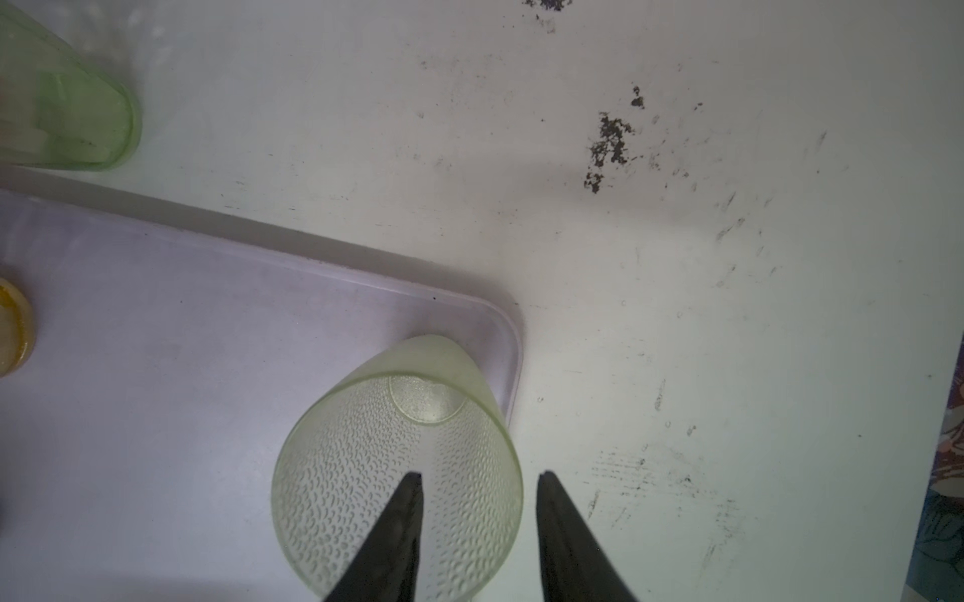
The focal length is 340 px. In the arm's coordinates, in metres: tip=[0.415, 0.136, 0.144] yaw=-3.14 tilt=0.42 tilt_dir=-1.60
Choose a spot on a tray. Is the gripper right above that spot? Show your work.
Tray: at (199, 335)
Spot straight below the gripper: (473, 366)
Offset right in the picture ≈ -0.168 m
Offset up in the picture ≈ 0.021 m
Picture right, in the arm's axes = (cos(yaw), sin(yaw)) = (cos(-3.14), sin(-3.14)) = (-1.000, -0.002)
Picture up, in the arm's axes = (-sin(yaw), cos(yaw)) = (0.002, -1.000)
Move = offset right × picture right + offset up × picture up = -0.168 × (-1.000, -0.002) + 0.021 × (0.002, -1.000) = (0.168, -0.021) m
Target = tip + move = (0.415, 0.136) + (0.168, -0.021) = (0.583, 0.115) m
Length of the move = √(0.168² + (-0.021)²) = 0.169 m
Lined up (within 0.02 m)? 0.169 ≥ 0.02, so no
